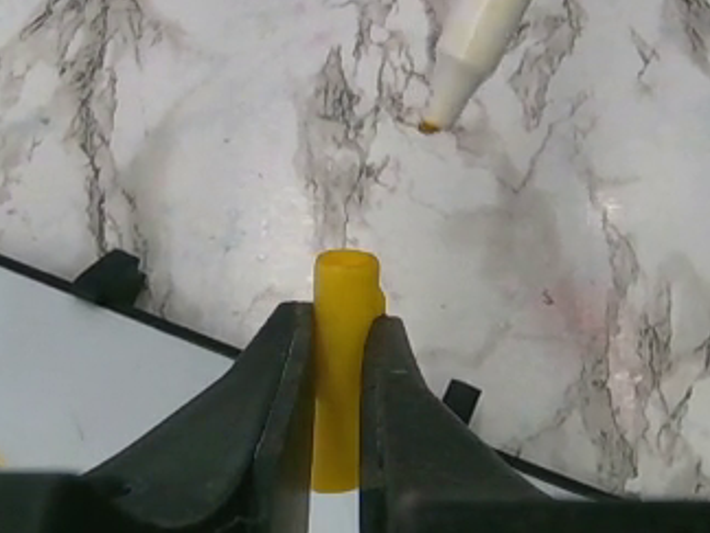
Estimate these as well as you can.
1. In terms of depth, which comes first from the camera: the yellow marker cap at [345, 354] or pixel [520, 12]?
A: pixel [520, 12] B: the yellow marker cap at [345, 354]
A: pixel [520, 12]
2. Estimate the distance from the camera to pixel [60, 82].
A: 0.409 m B: 0.195 m
A: 0.409 m
3. pixel [191, 5] or pixel [660, 437] nearer to camera
A: pixel [191, 5] B: pixel [660, 437]
B: pixel [660, 437]
